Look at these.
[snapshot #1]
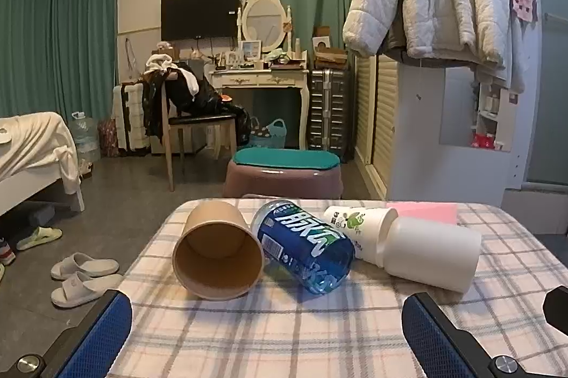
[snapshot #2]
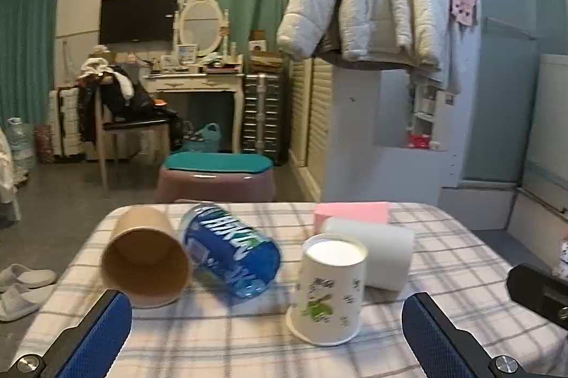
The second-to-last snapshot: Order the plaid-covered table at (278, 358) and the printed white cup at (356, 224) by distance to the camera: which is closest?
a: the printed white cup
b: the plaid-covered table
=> b
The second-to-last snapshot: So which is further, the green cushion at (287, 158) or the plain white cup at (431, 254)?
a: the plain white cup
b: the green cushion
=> b
